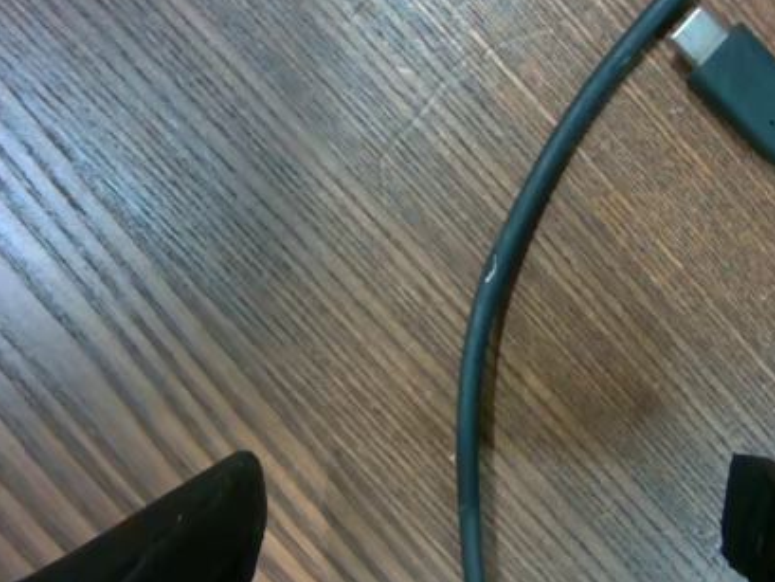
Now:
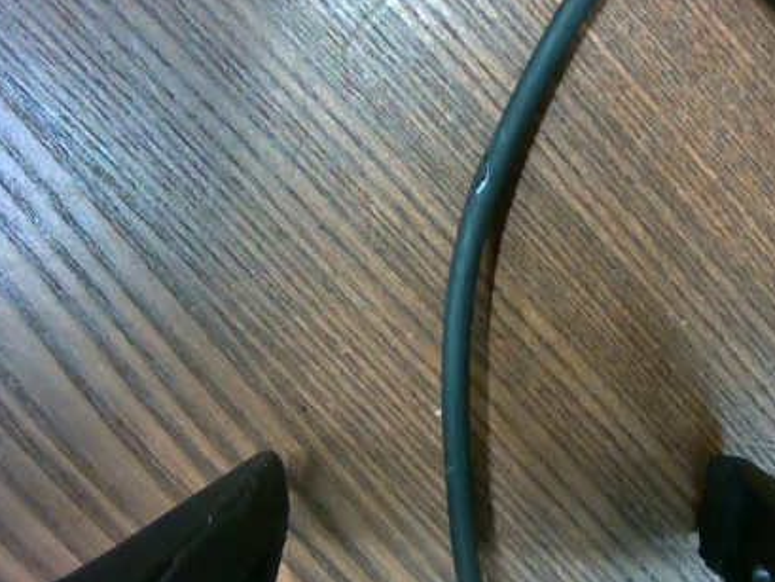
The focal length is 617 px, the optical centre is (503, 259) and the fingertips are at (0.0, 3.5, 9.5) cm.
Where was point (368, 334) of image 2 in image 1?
[394, 392]
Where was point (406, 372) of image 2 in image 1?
[425, 424]
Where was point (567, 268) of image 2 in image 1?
[560, 339]
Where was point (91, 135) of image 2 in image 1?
[167, 226]
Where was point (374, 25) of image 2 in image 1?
[402, 141]
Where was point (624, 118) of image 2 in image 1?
[606, 218]
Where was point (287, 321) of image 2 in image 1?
[326, 381]
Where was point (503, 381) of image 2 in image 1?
[506, 432]
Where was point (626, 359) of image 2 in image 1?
[608, 414]
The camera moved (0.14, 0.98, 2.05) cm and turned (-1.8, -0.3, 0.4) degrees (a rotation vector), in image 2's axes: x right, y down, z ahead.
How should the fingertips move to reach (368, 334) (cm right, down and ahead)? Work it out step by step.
Same point in image 1: (394, 392)
Lens distortion: small
Corrected for the turn = (394, 392) rotated by (1.8, 0.3, -0.4) degrees = (399, 372)
Disparity in y = 372 - 334 = 38 px
Pixels from centre = 372 - 259 = 113 px
Depth = (focal length * move down - pixels from centre * move ahead) / disparity = (617 * 0.98 - 113 * 2.05) / 38 = (604.66 - 231.65) / 38 = 373.01 / 38 = 9.8 cm
Right of the camera = (x - centre x) * depth / focal length = (368 - 503) * 9.8 / 617 = -2.1 cm
Down from the camera = (y - centre y) * depth / focal length = (334 - 259) * 9.8 / 617 = 1.2 cm
Offset = (right, down, depth) - fingertips = (-2.1, 1.2, 9.8) - (0.0, 3.5, 9.5) = (-2.1, -2.3, 0.3) cm
Would closing now pinch that exact spot? no
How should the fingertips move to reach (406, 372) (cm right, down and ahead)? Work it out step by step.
Same point in image 1: (425, 424)
Lens distortion: small
Corrected for the turn = (425, 424) rotated by (1.8, 0.3, -0.4) degrees = (430, 404)
Disparity in y = 404 - 372 = 32 px
Pixels from centre = 404 - 259 = 145 px
Depth = (focal length * move down - pixels from centre * move ahead) / disparity = (617 * 0.98 - 145 * 2.05) / 32 = (604.66 - 297.25) / 32 = 307.41 / 32 = 9.6 cm
Right of the camera = (x - centre x) * depth / focal length = (406 - 503) * 9.6 / 617 = -1.5 cm
Down from the camera = (y - centre y) * depth / focal length = (372 - 259) * 9.6 / 617 = 1.8 cm
Offset = (right, down, depth) - fingertips = (-1.5, 1.8, 9.6) - (0.0, 3.5, 9.5) = (-1.5, -1.7, 0.1) cm
Would closing now pinch that exact spot? maybe
